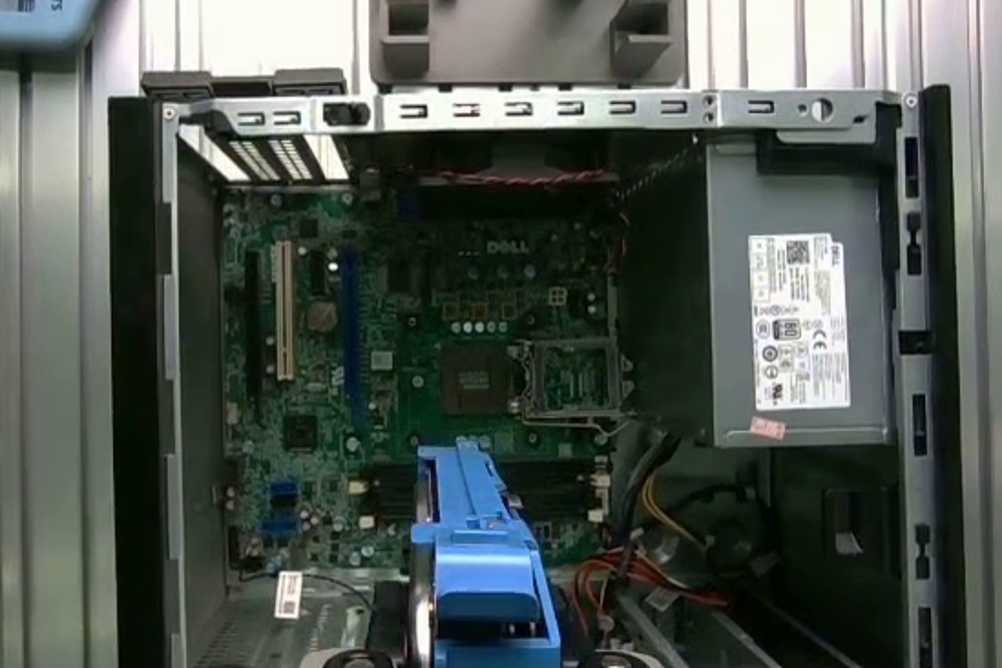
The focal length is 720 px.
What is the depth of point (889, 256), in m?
0.314
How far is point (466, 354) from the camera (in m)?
0.456
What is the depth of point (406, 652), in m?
0.124
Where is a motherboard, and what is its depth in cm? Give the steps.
Pixel: (400, 322)
Endpoints: (226, 378), (622, 373)
Span in the image = √((622 - 226)² + (378 - 373)²) = 396 px
True span ≈ 24.6 cm
Distance from the camera = focal length × true span / span in the image = 720 × 24.6 / 396 = 44.7 cm
